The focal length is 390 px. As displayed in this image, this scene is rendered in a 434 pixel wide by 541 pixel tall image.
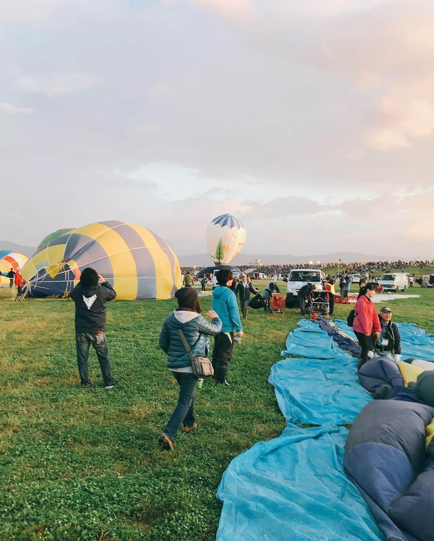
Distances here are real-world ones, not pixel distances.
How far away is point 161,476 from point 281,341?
682cm

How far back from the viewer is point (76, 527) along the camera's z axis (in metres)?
2.86

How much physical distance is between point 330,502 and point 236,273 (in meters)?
31.7

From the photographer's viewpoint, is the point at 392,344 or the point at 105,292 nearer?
the point at 105,292

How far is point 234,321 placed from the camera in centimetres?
626

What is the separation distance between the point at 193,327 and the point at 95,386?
112 inches

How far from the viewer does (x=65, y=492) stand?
3240 millimetres

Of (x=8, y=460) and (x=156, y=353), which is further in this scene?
(x=156, y=353)

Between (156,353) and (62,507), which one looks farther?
(156,353)

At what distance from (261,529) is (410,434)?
5.22 feet

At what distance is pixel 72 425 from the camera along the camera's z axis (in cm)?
459

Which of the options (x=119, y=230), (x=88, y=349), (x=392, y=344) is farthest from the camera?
(x=119, y=230)

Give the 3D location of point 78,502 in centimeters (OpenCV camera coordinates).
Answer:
(-112, 188, 312)

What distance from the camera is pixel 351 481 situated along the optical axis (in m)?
3.45

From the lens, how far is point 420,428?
3.58 metres

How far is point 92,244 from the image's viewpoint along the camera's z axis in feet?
55.6

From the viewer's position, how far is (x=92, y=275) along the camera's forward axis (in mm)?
5953

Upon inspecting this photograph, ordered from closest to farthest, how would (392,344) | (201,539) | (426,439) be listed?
(201,539)
(426,439)
(392,344)

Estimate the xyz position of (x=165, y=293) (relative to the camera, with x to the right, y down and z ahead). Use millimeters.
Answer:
(-2554, 1143, 19047)

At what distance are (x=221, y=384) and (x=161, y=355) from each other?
2164 mm

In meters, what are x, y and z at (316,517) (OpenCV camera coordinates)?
(0.78, 1.94, 3.02)

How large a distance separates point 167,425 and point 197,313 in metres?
1.26

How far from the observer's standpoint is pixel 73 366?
282 inches
